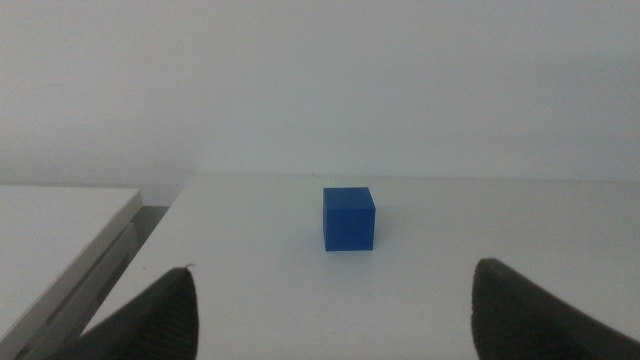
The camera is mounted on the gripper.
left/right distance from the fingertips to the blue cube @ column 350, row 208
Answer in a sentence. The lateral offset of the blue cube @ column 350, row 208 from the gripper fingertips is 2.7 cm right.
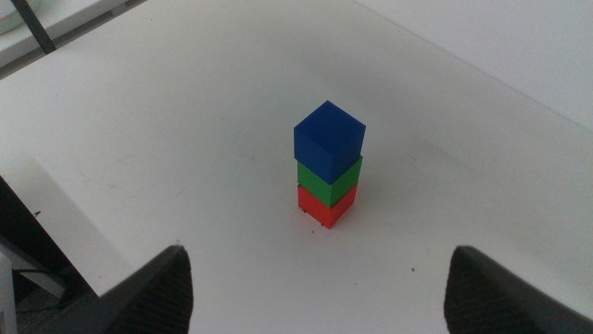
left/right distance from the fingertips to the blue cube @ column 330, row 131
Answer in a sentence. The lateral offset of the blue cube @ column 330, row 131 from the gripper fingertips is 2.4 cm right.
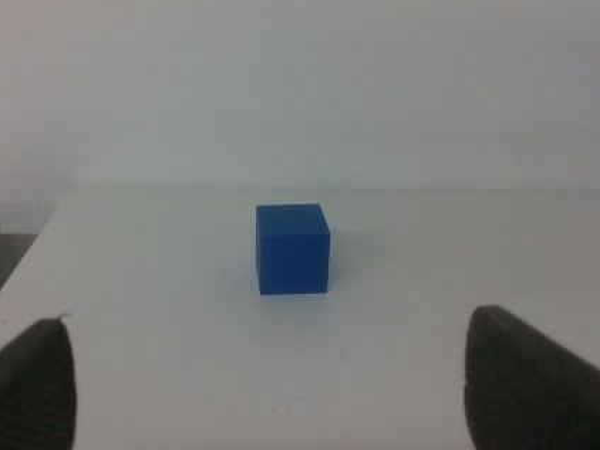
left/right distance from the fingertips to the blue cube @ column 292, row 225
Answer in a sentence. The lateral offset of the blue cube @ column 292, row 225 from the gripper fingertips is 2.7 cm right.
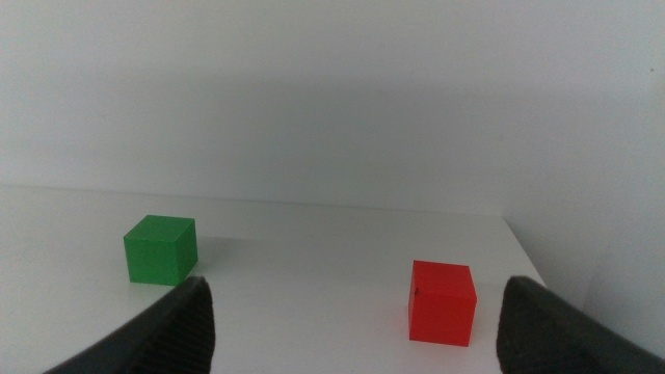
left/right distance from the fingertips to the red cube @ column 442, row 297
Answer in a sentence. The lateral offset of the red cube @ column 442, row 297 from the gripper fingertips is 8.1 cm right.
